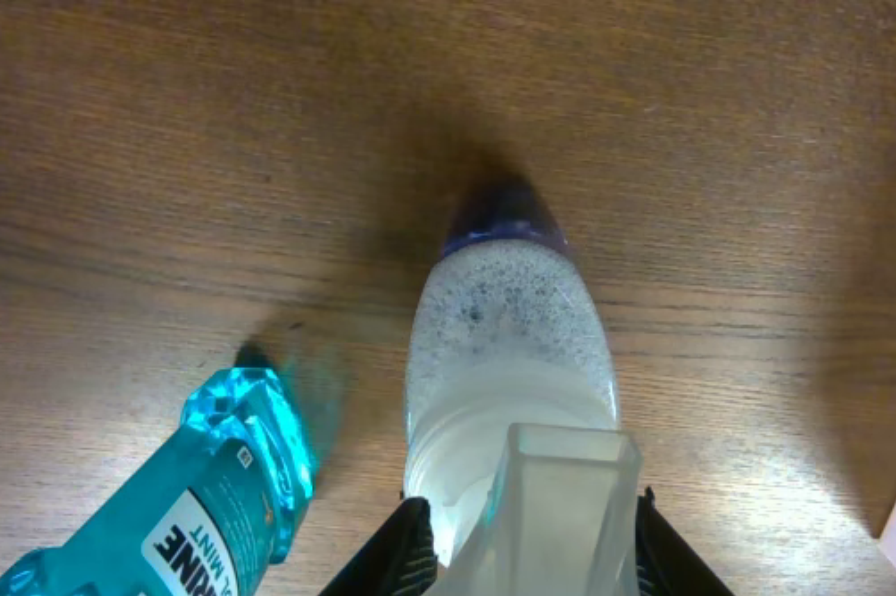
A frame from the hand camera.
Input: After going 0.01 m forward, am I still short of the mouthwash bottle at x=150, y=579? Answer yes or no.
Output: Yes
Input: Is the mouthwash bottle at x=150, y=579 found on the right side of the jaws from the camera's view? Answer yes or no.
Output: No
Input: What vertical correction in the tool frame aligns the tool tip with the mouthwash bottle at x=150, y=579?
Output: Down 0.048 m
